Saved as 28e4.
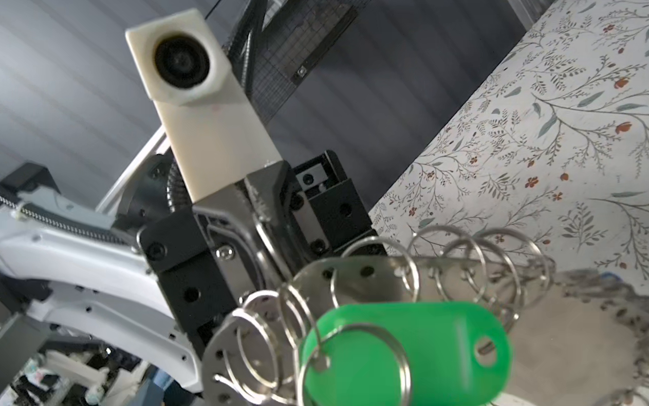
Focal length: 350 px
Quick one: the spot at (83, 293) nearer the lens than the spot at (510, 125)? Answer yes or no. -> yes
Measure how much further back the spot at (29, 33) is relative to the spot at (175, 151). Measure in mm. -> 435 millimetres
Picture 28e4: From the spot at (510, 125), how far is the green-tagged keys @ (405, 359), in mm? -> 530 millimetres
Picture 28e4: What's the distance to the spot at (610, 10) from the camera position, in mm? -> 462 millimetres
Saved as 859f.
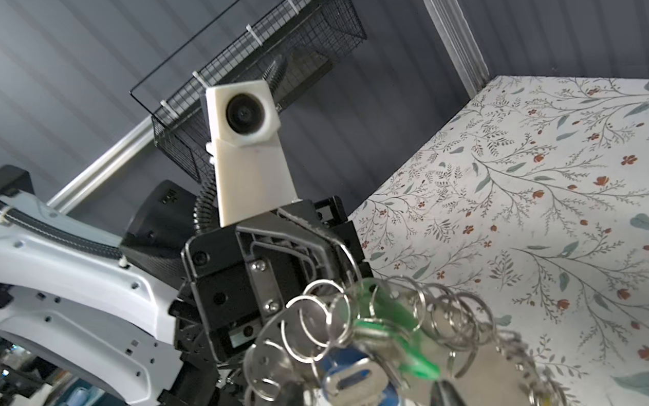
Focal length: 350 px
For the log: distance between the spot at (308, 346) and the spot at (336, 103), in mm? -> 673 millimetres
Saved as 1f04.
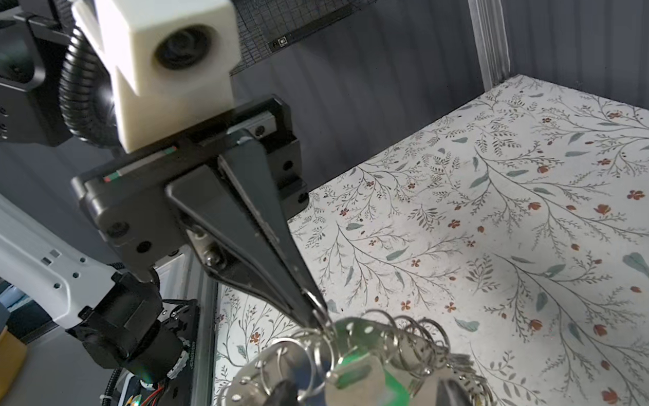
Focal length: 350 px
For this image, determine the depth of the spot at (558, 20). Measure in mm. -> 558 millimetres
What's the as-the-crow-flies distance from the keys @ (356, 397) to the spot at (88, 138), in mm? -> 155 millimetres
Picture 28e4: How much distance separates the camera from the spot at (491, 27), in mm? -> 689 millimetres
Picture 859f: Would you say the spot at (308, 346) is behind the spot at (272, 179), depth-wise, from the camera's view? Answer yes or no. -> no
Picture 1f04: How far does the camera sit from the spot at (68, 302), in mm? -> 423 millimetres
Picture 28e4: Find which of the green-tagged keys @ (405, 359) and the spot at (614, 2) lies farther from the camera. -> the spot at (614, 2)
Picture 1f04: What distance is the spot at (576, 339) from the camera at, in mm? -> 292 millimetres
